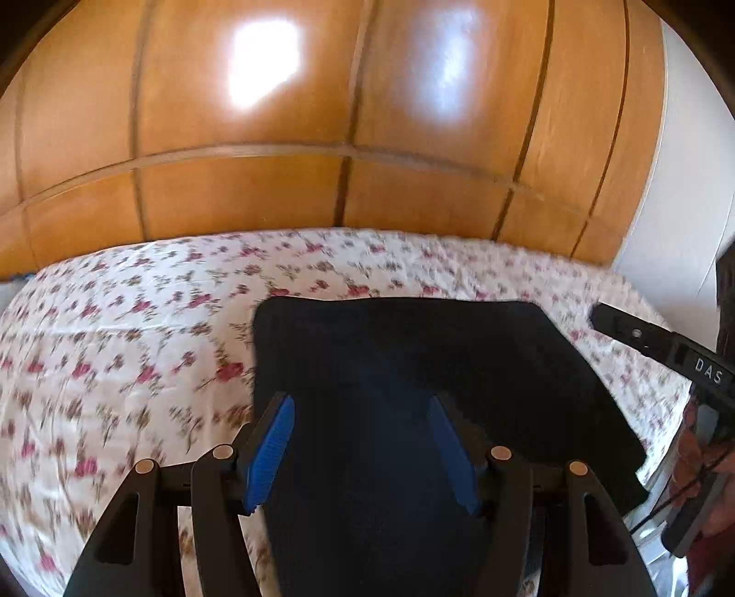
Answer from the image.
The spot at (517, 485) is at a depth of 56 millimetres.
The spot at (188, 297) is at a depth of 298 millimetres.
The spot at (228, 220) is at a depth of 450 millimetres.
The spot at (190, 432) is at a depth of 183 millimetres.
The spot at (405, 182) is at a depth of 484 millimetres.
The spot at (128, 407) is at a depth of 179 millimetres.
